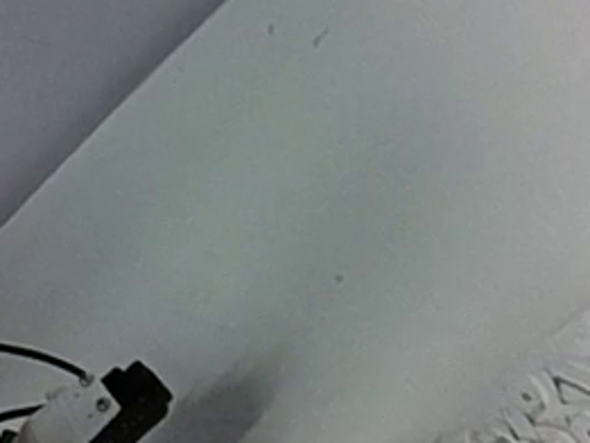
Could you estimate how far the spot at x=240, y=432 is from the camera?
18.8 in.

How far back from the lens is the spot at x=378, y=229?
21.0 in.

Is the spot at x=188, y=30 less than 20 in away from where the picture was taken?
No.

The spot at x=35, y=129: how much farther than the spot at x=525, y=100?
7.3 in.

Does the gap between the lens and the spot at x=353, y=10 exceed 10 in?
Yes.

